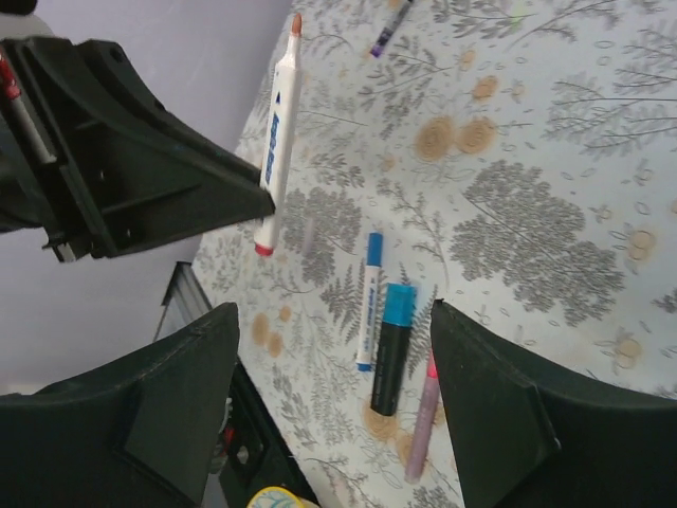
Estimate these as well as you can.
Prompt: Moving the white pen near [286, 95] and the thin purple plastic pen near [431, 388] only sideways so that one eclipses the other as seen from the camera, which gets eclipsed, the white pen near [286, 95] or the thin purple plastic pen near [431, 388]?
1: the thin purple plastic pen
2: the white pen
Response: 1

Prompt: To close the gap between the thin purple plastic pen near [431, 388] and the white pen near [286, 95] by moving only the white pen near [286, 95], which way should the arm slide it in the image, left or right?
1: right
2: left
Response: 1

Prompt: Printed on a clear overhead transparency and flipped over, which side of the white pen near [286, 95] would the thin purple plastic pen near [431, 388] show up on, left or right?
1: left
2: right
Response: 1

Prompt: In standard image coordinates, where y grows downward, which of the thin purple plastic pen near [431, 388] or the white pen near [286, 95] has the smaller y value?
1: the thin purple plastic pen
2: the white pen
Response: 2

